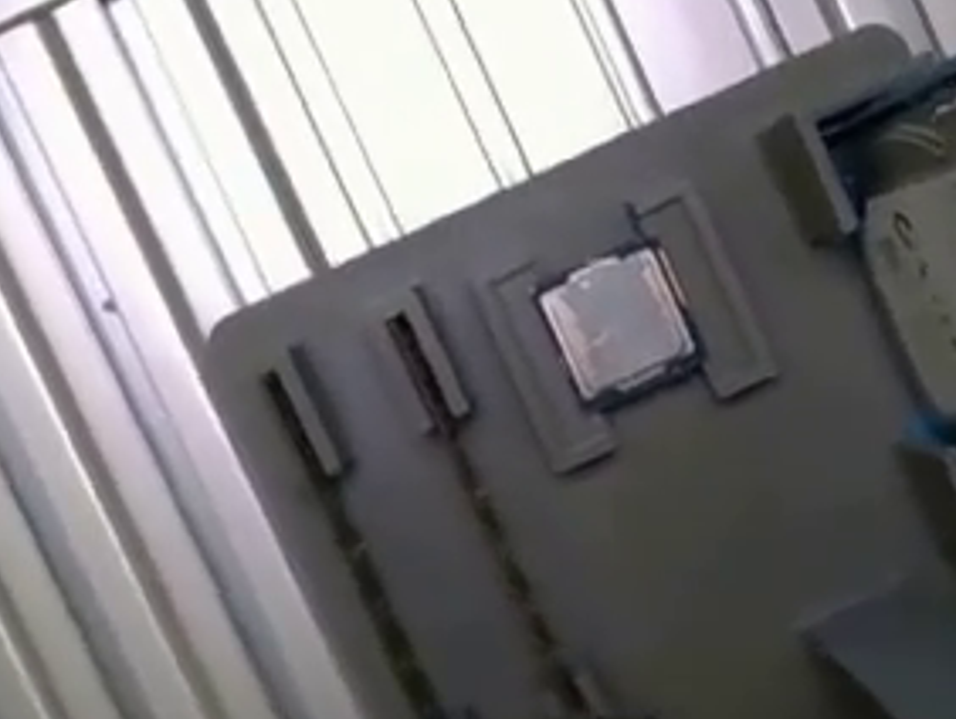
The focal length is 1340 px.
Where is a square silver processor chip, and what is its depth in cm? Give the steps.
Location: (618, 323)
Edge pixels: (592, 261), (649, 388)
Apparent size = sqrt((649 - 592)^2 + (388 - 261)^2) = 139 px
True size: about 3.6 cm
Depth = focal length * true size / apparent size = 1340 * 3.6 / 139 = 34.7 cm
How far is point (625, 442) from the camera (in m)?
0.362
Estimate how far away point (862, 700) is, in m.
0.368
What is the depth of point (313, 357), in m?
0.358
